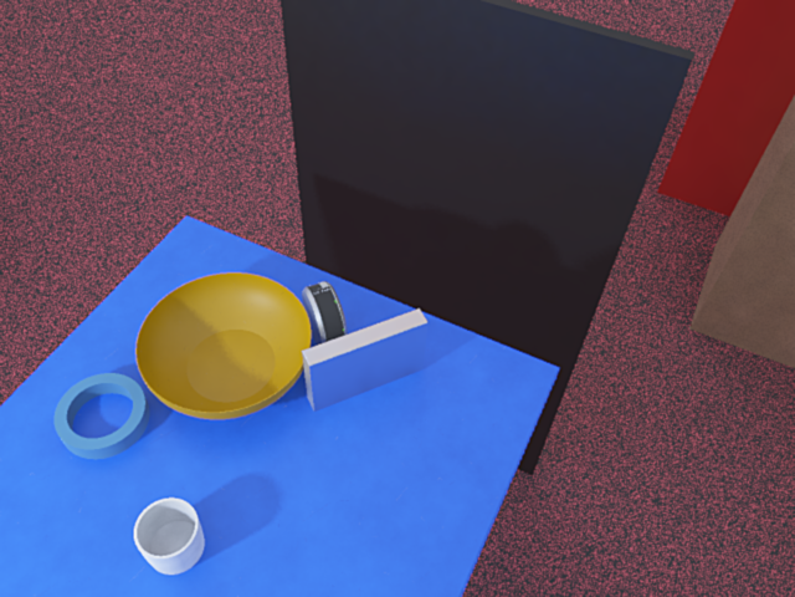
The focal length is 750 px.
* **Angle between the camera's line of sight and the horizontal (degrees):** 51°
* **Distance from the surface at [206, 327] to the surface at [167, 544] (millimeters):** 288 millimetres
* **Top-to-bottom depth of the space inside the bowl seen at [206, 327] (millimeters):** 59 millimetres
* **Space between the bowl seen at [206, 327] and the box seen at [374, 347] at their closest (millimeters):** 6 millimetres
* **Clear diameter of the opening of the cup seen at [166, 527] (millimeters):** 59 millimetres
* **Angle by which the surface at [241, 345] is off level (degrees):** 0°
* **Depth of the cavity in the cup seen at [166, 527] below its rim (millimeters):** 50 millimetres
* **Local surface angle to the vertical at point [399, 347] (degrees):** 0°
